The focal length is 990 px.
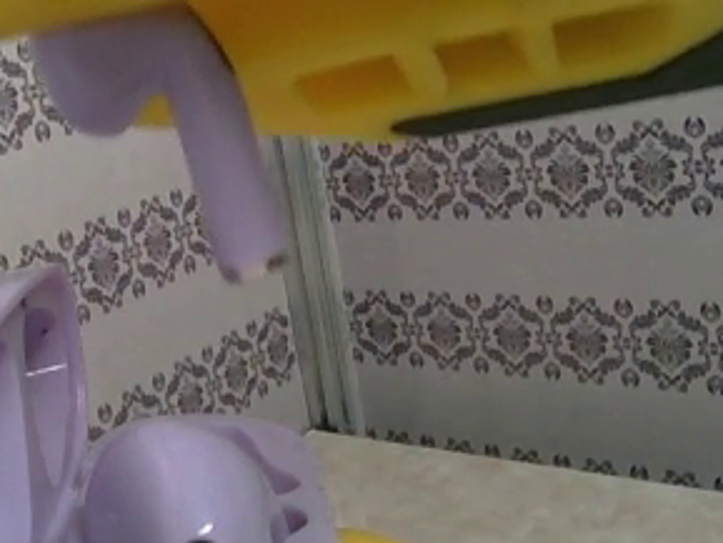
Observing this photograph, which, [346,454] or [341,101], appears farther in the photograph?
[346,454]

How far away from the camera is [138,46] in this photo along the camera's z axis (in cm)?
7.7

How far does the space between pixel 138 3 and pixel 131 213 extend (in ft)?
2.212

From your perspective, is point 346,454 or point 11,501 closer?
point 11,501

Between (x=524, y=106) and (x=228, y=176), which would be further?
(x=524, y=106)

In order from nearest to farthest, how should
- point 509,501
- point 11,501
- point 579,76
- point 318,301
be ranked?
point 11,501, point 579,76, point 509,501, point 318,301

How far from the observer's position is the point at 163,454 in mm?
64

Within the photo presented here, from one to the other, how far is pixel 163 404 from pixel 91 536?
71.4cm

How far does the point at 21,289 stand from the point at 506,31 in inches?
1.80

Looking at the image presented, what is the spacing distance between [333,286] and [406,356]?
0.288 ft

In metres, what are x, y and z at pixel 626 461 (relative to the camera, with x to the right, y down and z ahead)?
(0.200, 0.145, 0.809)

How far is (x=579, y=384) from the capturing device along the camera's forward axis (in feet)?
2.653

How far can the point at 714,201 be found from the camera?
0.715 meters

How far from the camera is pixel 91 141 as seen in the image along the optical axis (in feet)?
2.269

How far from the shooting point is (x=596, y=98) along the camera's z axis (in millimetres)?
100

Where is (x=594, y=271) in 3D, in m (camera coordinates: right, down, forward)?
(0.170, -0.001, 0.774)

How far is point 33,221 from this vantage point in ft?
2.125

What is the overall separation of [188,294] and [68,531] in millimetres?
726

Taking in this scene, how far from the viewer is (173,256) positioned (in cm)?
76.9

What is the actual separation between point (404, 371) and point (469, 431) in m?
0.074

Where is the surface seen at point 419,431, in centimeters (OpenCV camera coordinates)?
(4.8, 14.1, 90.2)

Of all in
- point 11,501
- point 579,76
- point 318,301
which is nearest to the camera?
point 11,501

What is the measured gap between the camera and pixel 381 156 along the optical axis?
32.91 inches
